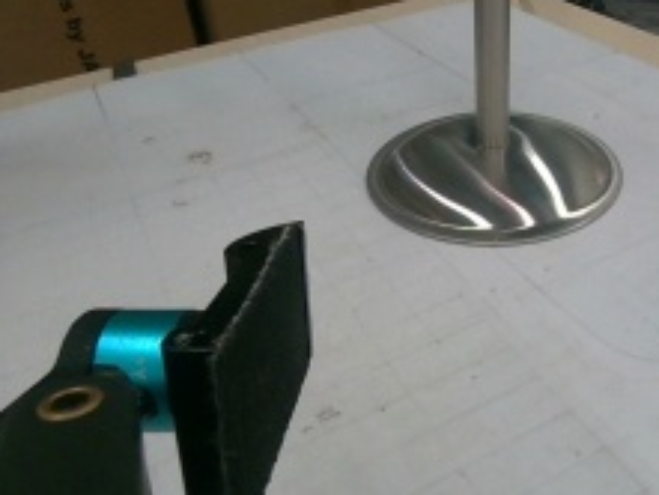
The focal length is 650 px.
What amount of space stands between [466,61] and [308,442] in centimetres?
37.6

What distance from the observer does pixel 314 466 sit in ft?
0.766

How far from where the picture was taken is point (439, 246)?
0.325 meters

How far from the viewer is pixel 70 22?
1.700m

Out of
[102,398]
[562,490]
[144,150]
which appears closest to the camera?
[102,398]

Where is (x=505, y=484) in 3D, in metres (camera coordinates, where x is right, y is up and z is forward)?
(0.060, -0.080, 0.214)

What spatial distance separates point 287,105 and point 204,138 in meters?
0.068

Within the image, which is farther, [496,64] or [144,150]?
[144,150]

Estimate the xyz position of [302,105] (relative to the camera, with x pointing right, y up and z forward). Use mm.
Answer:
(-18, 105, 487)

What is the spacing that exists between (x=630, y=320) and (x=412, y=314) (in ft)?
0.311

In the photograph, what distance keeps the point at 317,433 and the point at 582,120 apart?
28.6cm

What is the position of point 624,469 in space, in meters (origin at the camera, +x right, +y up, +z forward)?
(0.101, -0.076, 0.210)

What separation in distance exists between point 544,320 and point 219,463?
0.226 m

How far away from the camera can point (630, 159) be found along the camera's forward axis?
0.367 m

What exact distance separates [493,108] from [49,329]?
245 millimetres

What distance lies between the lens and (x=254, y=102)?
50.4 cm

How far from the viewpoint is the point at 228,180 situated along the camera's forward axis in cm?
41.0

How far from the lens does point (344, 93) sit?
0.494 metres

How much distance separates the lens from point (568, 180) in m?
0.342

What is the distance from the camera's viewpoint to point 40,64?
172.2cm

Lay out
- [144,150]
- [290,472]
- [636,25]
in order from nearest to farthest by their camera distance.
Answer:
[290,472] < [144,150] < [636,25]

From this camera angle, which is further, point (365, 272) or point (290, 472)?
point (365, 272)

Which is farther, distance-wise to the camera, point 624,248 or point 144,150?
point 144,150
